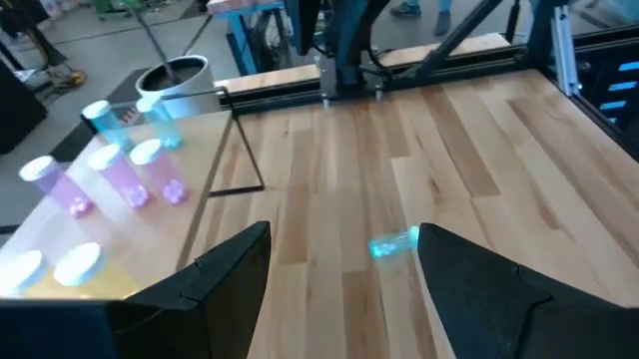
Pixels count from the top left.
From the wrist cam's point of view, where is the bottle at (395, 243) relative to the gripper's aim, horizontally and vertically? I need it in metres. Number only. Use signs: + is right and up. (0.081, -0.154)
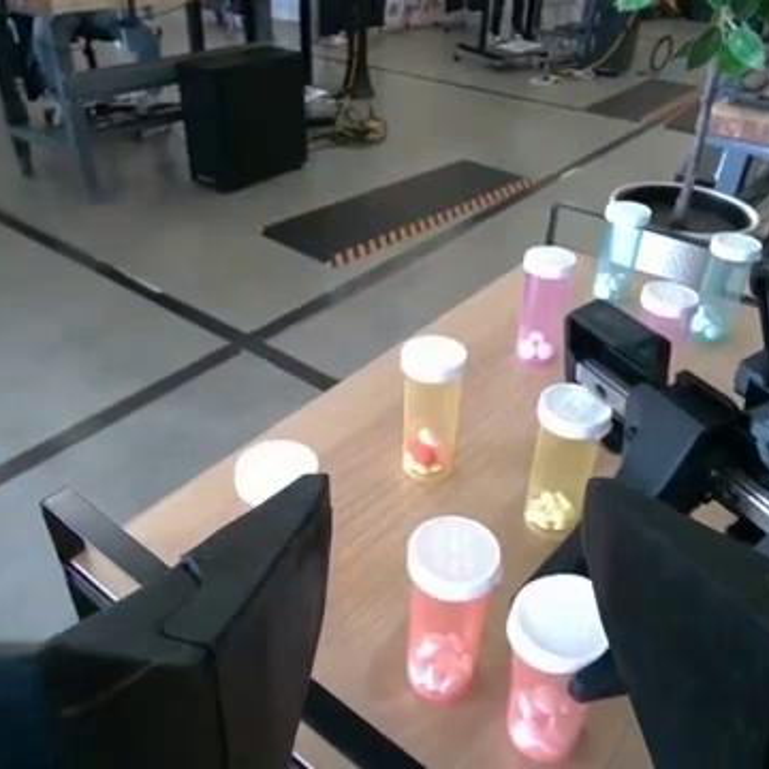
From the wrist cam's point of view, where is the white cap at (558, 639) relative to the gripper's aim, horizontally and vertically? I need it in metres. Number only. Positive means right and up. (0.028, -0.064)
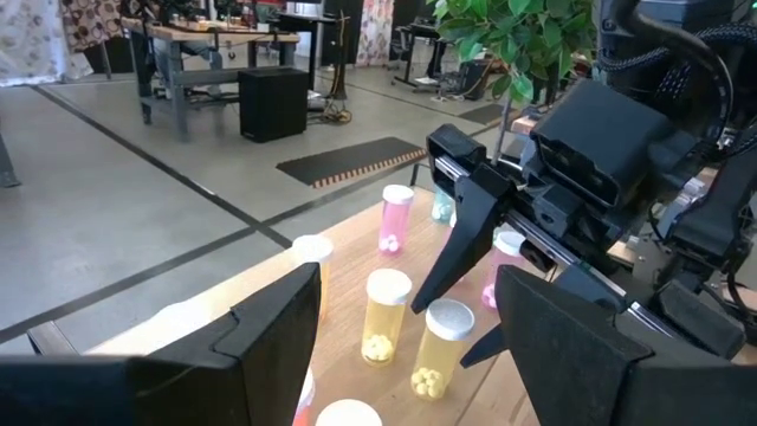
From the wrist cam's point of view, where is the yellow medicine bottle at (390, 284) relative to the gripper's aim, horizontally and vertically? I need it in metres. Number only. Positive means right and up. (-0.005, -0.060)
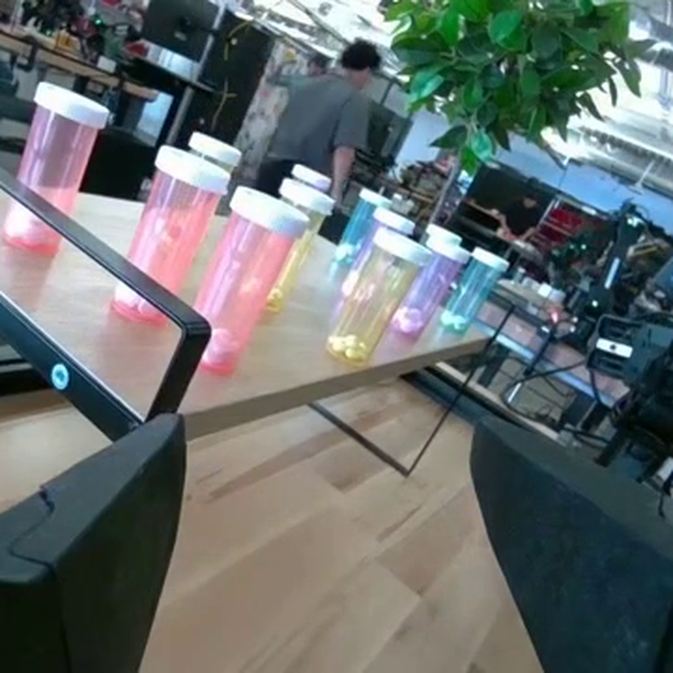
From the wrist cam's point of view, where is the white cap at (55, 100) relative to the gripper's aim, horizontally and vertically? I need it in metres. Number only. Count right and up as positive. (-0.097, 0.063)
